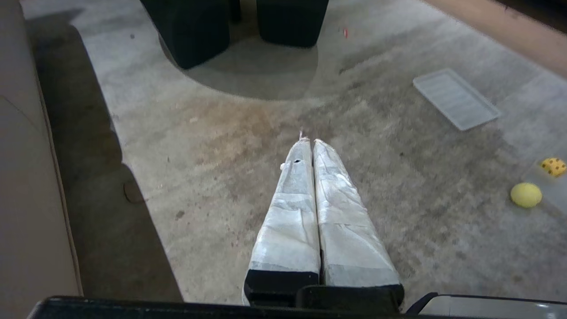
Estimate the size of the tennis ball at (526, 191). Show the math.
Physical span: about 6.6 cm
Edge pixels: (523, 207), (528, 183)
Span in pixels = sqrt((528 - 523)^2 + (207 - 183)^2) = 25 px
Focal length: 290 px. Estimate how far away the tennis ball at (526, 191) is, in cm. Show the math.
Distance = focal length * physical span / span in pixels = 290 * 6.6 / 25 = 76.6 cm
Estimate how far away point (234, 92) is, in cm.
104.5
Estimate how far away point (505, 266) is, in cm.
71.0
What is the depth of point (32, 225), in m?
0.466
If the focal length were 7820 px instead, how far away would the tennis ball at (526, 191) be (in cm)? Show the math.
Distance = focal length * physical span / span in pixels = 7820 * 6.6 / 25 = 2064.5 cm
